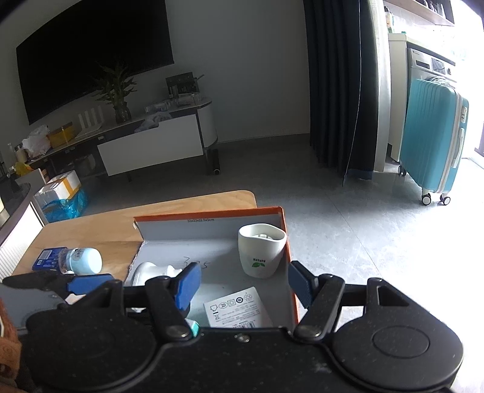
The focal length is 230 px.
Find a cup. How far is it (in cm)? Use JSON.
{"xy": [262, 251], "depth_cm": 23.4}
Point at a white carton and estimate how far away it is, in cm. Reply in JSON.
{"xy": [239, 308], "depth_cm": 20.4}
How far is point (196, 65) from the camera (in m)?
1.202
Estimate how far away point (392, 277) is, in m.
0.629
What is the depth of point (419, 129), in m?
0.841
